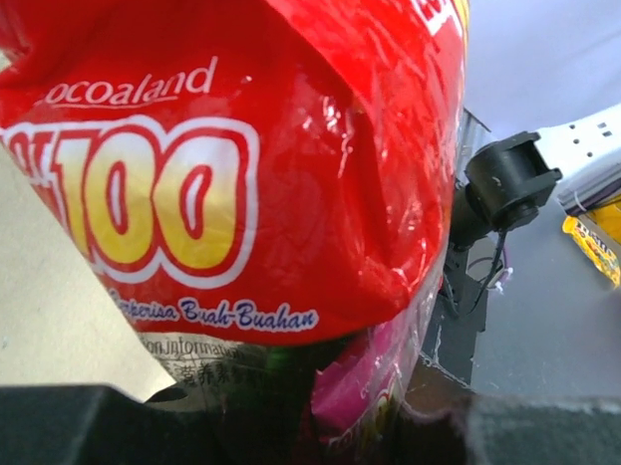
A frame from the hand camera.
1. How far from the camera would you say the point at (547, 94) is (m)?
0.646m.
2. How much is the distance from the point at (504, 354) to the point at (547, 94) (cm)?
43.1cm.
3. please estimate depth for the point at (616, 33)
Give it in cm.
54.8cm.
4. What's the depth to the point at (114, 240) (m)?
0.063m.
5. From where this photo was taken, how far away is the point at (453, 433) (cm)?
3.2cm.
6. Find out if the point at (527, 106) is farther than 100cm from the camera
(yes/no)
No.
